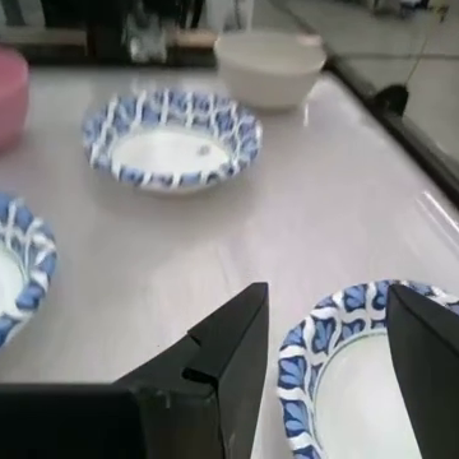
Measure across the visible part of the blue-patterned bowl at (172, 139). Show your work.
Actual span: about 17.1 cm
Opposite edges: (83, 141), (260, 141)
Apparent span = 260 - 83 = 177 px
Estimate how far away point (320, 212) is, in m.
0.411
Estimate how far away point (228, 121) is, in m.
0.476
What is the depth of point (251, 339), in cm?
7.8
